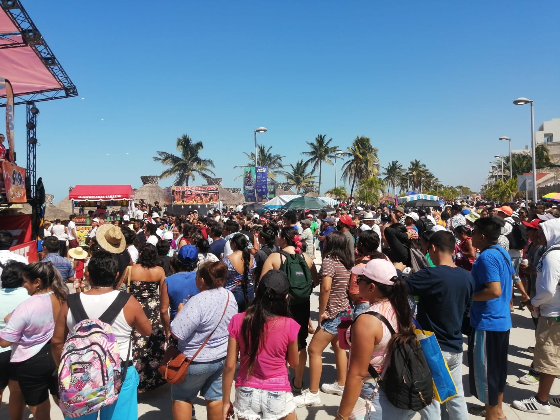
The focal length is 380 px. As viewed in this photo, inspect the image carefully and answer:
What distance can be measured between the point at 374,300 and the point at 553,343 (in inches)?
105

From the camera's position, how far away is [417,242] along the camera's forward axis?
6051 millimetres

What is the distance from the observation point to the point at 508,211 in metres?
7.53

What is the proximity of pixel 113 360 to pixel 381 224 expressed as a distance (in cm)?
875

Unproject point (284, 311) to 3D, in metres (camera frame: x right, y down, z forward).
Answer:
(0.03, 0.67, 2.47)

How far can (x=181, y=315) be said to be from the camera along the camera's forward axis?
2.80 m

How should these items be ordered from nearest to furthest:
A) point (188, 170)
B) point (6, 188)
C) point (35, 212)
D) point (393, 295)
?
point (393, 295)
point (6, 188)
point (35, 212)
point (188, 170)

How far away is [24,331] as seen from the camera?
9.62 feet

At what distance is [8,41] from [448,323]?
43.2ft

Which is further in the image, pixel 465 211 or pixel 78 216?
pixel 78 216

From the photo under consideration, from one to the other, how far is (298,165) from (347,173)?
12786mm

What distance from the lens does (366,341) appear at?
2.11 metres

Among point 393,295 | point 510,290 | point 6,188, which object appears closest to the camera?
point 393,295

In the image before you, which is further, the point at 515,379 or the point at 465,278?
the point at 515,379

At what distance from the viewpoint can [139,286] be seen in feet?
13.6

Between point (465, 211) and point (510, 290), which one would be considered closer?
point (510, 290)

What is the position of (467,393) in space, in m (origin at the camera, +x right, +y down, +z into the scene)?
(2.03, 2.00, 4.07)

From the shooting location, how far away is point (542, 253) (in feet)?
15.3

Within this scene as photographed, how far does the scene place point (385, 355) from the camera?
2176 millimetres

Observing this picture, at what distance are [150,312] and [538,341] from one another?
4.12 metres

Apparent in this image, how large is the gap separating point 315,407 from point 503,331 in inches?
77.3

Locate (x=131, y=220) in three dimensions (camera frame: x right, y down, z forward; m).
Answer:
(-4.44, 0.32, 11.26)

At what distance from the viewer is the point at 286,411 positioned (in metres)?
2.40
